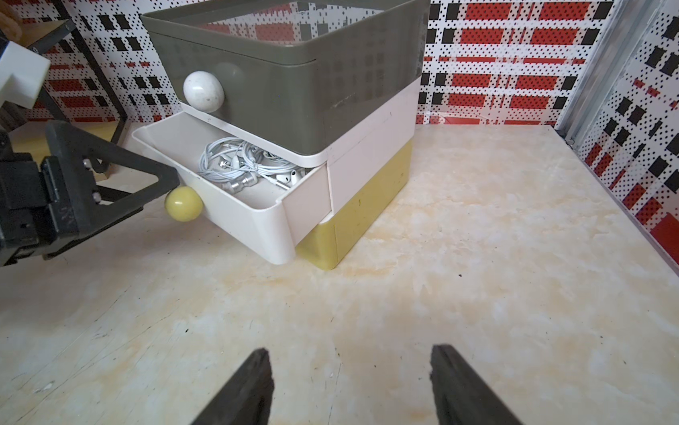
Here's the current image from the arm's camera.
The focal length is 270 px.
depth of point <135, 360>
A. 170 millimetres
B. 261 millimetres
B
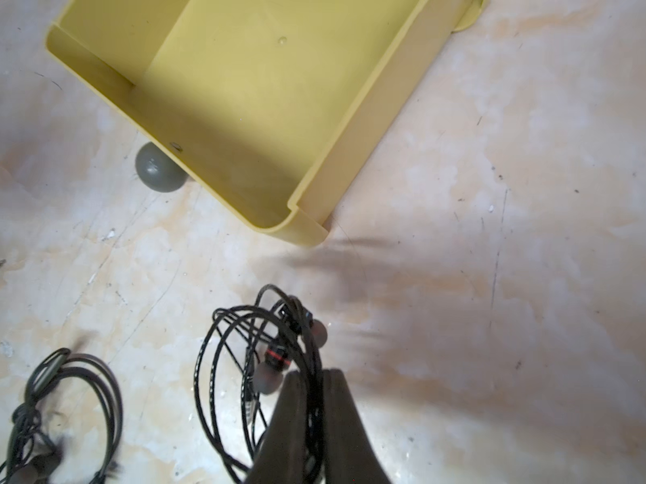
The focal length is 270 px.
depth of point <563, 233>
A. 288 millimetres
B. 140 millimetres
B
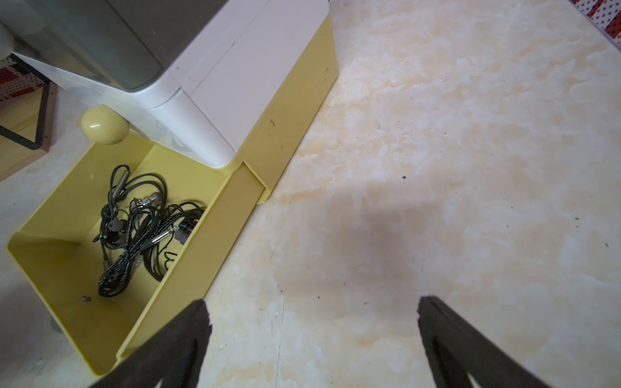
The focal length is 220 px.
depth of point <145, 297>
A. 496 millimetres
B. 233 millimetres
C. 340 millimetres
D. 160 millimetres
B
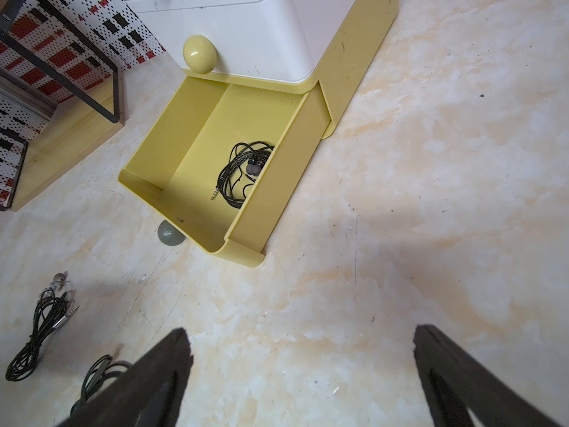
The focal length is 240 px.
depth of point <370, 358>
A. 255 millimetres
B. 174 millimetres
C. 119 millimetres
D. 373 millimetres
B
